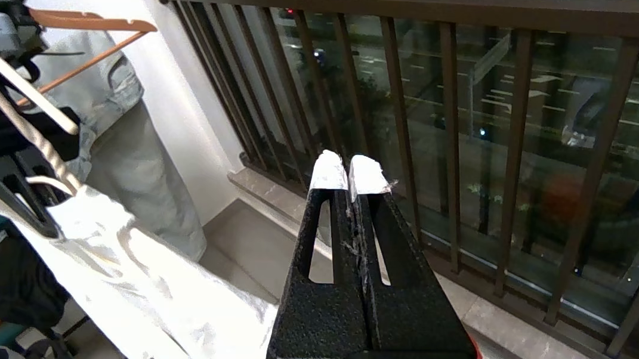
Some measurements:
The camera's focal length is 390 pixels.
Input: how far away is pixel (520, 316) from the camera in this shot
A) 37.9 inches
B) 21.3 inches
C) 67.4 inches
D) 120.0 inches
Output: A
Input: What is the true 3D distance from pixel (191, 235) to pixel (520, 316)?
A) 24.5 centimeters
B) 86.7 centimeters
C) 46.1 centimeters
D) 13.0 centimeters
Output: B
